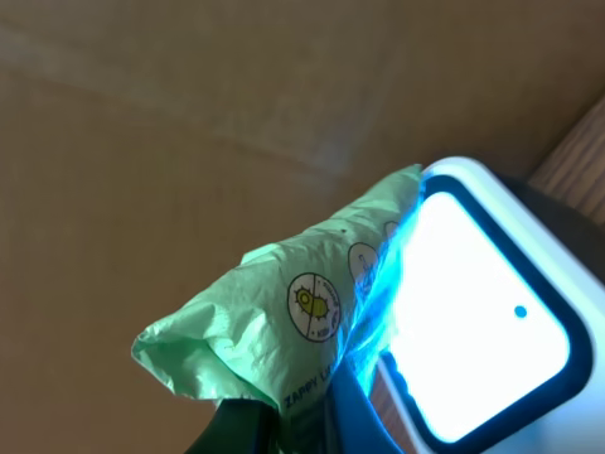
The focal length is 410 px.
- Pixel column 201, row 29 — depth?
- 15.3cm
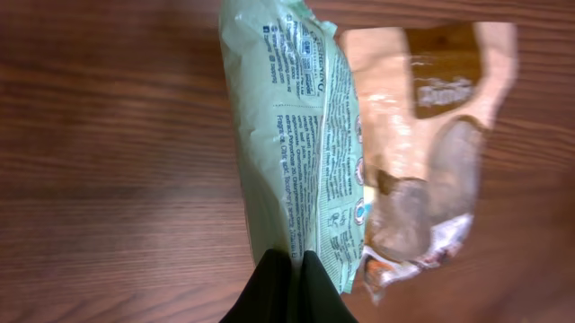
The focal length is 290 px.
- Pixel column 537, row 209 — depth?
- 37.0cm
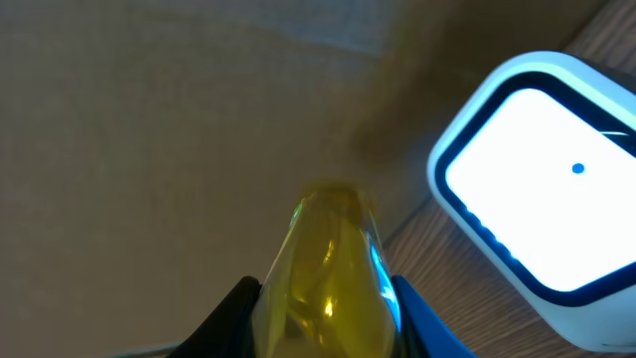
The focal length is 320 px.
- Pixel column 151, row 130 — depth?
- 18.3cm
